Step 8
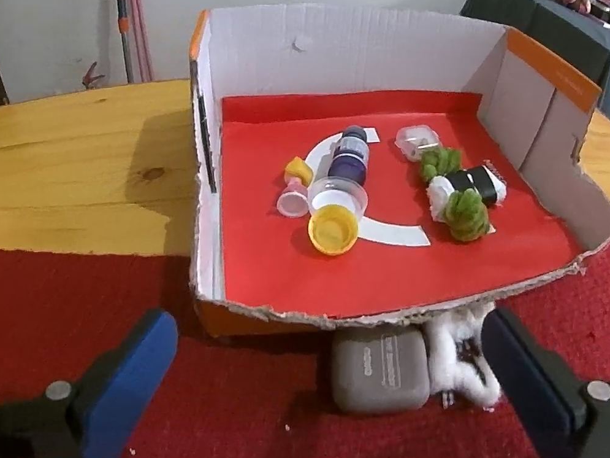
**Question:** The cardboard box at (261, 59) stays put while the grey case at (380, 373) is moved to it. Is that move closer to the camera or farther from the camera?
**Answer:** farther

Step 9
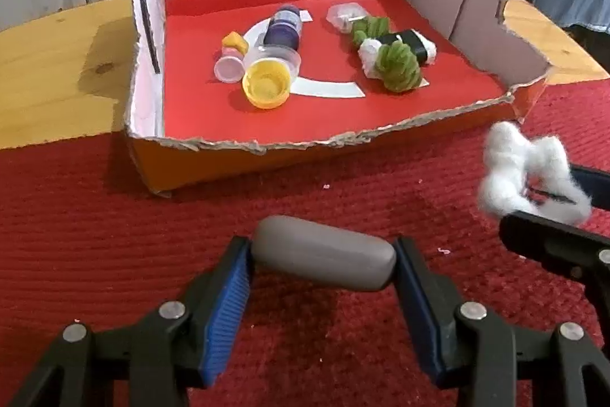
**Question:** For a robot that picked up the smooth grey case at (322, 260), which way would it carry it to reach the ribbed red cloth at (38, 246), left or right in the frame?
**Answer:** left

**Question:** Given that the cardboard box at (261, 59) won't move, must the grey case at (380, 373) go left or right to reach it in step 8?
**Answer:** left

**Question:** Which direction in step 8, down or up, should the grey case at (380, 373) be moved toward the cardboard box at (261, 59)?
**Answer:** up

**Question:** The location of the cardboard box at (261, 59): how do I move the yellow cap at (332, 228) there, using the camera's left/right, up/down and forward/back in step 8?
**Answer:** left: 5.9 cm / up: 13.5 cm / forward: 5.9 cm

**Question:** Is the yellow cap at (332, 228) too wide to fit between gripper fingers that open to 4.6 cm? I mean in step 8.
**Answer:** no

